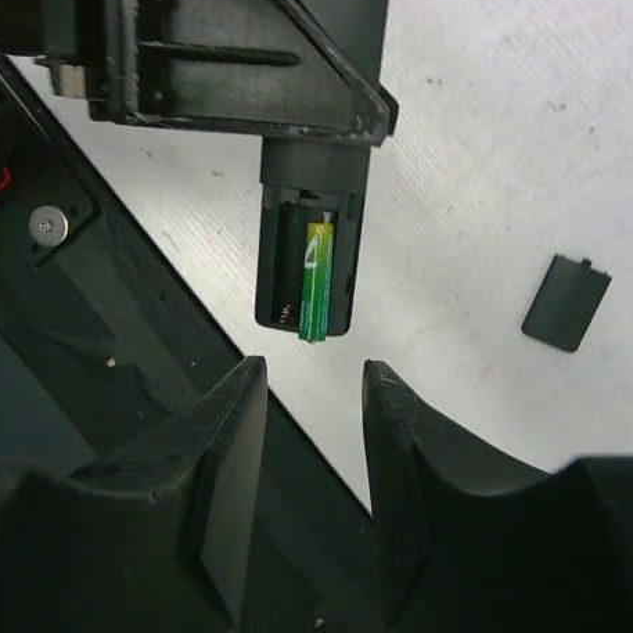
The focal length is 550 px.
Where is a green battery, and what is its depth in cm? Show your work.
Position in the image: (320, 232)
Edge pixels: (312, 341), (321, 224)
Span in the image = √((321 − 312)² + (341 − 224)²) = 117 px
Physical span ≈ 4.3 cm
Depth = focal length × physical span ÷ span in the image = 550 × 4.3 ÷ 117 = 20.2 cm
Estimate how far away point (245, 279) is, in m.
0.382
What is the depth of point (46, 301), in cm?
39.9
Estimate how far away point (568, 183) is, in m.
0.350
